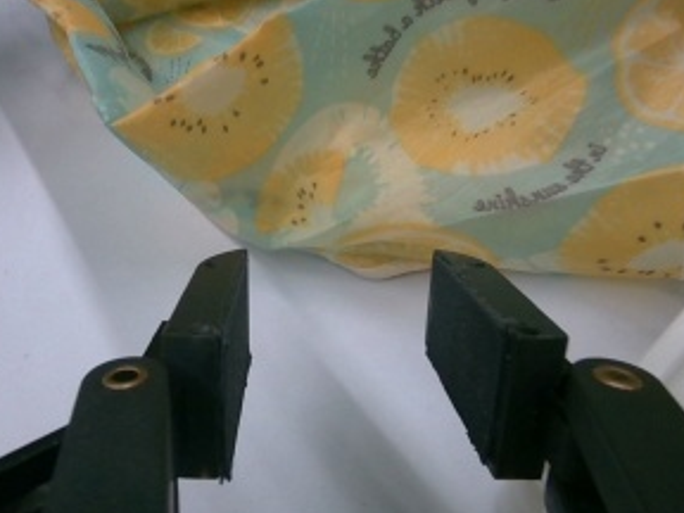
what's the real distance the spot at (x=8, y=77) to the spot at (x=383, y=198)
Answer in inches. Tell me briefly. roughly 8.6 in
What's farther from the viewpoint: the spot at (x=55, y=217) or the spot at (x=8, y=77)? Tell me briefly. The spot at (x=8, y=77).
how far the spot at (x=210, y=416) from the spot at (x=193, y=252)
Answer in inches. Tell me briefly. Estimated: 4.2 in.
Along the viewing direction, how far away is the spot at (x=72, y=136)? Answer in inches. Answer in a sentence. That's 8.3 in.
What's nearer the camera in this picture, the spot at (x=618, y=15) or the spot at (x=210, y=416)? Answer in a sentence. That's the spot at (x=210, y=416).
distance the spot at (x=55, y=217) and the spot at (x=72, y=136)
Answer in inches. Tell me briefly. Around 1.9 in.
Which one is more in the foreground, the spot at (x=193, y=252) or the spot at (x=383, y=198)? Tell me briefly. The spot at (x=383, y=198), I think.
